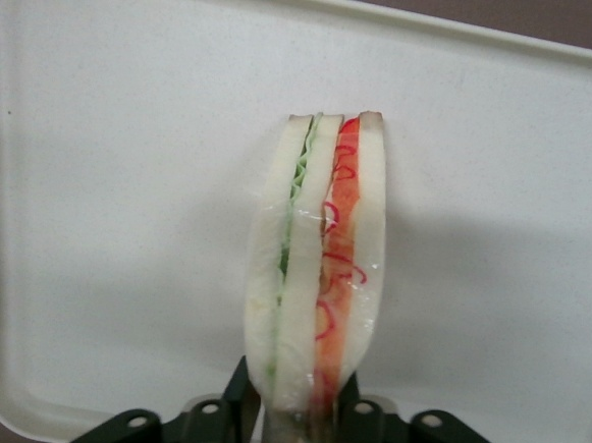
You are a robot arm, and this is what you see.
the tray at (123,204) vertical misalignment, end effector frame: Up: 68 millimetres.
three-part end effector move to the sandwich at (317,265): Right: 8 millimetres, up: 52 millimetres, back: 24 millimetres.
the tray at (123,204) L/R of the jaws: Left.
